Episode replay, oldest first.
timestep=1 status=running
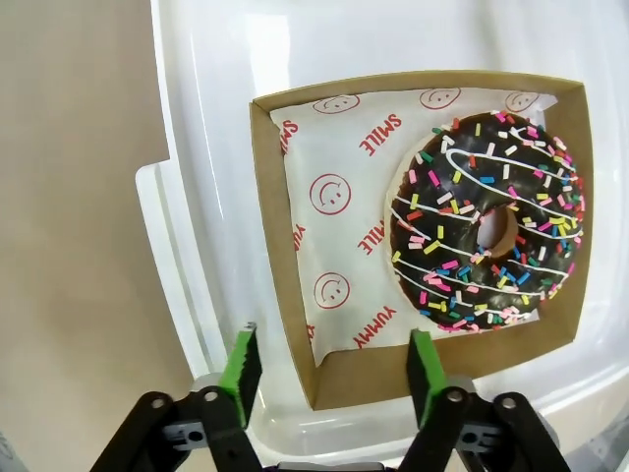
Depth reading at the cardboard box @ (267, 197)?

About 130 mm.

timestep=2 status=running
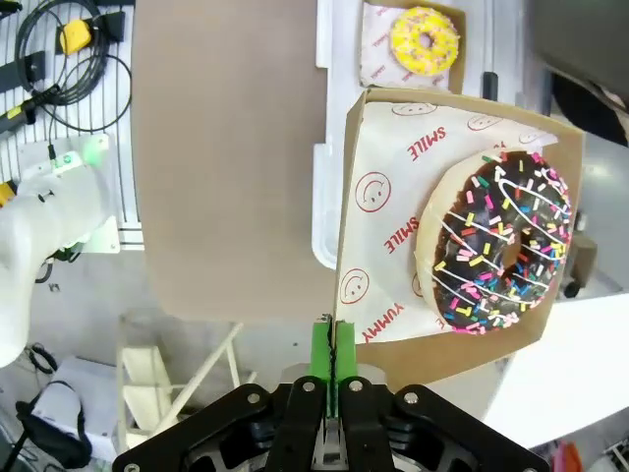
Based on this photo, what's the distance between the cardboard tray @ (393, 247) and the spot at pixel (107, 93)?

About 625 mm.

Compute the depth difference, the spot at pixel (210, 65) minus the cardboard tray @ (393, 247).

About 253 mm.

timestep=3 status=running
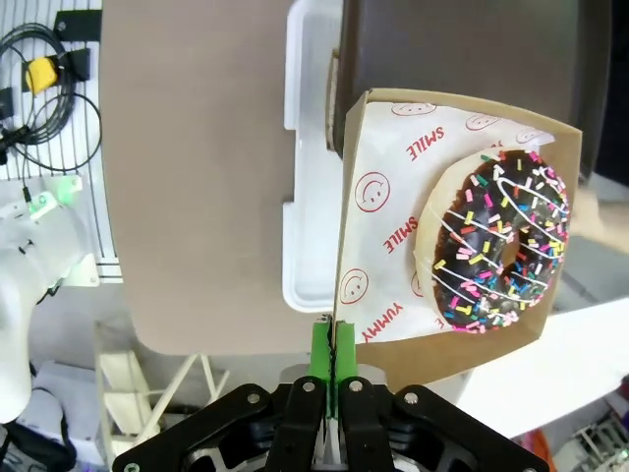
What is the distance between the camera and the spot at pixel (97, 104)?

About 508 mm.

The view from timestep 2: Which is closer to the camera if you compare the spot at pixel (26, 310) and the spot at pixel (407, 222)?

The spot at pixel (407, 222).

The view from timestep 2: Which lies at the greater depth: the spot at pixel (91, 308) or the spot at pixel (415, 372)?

The spot at pixel (91, 308).

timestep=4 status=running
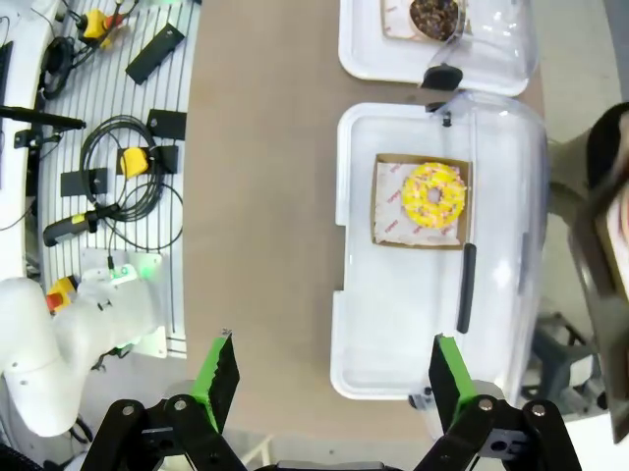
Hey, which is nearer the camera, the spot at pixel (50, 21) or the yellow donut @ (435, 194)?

The yellow donut @ (435, 194).

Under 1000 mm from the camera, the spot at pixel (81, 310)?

Yep.

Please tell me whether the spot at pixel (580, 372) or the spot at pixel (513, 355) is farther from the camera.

The spot at pixel (580, 372).

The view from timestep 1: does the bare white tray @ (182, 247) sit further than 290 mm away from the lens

Nope.

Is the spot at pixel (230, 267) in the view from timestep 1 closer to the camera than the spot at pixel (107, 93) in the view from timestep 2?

Yep.

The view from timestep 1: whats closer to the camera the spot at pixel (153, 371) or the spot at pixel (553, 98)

The spot at pixel (553, 98).

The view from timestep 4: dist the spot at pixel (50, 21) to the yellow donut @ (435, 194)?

About 1014 mm.

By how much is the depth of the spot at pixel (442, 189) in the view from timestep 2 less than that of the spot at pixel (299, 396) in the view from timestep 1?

36 mm.

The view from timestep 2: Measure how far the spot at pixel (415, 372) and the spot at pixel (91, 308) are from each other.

About 1803 mm.

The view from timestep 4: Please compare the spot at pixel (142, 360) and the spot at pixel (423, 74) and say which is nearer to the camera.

The spot at pixel (423, 74).

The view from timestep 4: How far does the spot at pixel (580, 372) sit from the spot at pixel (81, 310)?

About 1528 mm.

